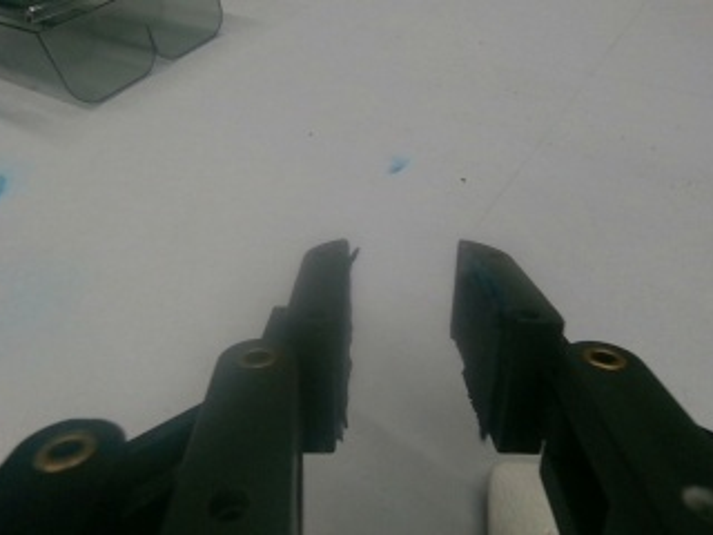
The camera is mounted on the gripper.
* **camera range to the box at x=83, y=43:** 255 mm
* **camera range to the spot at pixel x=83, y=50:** 257 mm
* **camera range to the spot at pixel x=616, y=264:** 165 mm
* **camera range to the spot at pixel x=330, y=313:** 78 mm
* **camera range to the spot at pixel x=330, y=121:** 243 mm
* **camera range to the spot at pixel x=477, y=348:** 84 mm
